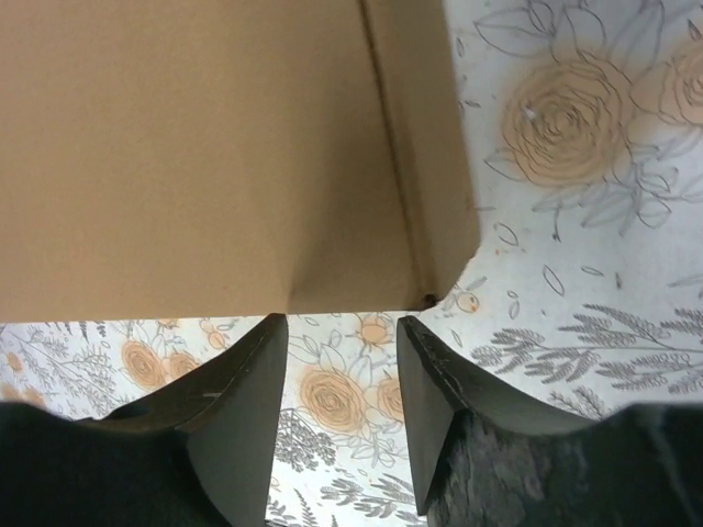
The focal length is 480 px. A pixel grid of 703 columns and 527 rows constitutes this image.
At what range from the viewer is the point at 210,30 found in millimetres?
134

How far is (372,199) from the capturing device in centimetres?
12.9

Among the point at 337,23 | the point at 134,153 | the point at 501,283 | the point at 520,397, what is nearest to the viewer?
the point at 520,397

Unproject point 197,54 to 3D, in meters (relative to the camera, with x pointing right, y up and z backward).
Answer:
(-0.045, 0.061, -0.138)

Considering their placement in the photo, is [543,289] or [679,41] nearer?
[679,41]

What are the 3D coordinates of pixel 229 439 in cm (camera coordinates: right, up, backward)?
(-1.9, -2.8, -7.3)

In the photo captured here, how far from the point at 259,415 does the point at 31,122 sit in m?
0.160

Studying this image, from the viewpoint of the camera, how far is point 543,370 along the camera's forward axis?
0.195 metres

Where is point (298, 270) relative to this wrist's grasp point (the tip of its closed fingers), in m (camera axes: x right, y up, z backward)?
(-0.014, 0.018, -0.001)

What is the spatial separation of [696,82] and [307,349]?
7.55 inches

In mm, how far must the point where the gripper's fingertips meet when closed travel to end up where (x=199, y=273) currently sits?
58

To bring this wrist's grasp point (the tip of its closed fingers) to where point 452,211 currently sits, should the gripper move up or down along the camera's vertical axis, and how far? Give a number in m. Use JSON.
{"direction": "up", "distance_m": 0.036}

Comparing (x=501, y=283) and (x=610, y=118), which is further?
(x=501, y=283)

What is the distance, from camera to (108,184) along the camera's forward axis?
0.575 feet

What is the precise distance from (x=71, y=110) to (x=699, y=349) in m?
0.240

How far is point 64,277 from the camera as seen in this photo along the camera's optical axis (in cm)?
21.0

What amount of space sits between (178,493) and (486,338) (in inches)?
6.50

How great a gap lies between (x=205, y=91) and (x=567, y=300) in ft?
0.481

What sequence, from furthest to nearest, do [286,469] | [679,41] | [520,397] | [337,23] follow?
[286,469]
[679,41]
[337,23]
[520,397]

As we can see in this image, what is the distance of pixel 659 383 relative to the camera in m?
0.177

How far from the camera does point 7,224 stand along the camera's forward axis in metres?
0.215

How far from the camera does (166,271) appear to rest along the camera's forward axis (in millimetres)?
178

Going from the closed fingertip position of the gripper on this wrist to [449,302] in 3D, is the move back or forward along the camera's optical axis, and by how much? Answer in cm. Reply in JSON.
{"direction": "forward", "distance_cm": 5.4}

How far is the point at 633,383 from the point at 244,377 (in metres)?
0.158

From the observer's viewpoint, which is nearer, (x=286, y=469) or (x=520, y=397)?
(x=520, y=397)

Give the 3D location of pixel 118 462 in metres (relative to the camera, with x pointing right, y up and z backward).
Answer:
(-0.023, -0.019, -0.045)

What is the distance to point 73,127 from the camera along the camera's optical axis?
0.568 ft
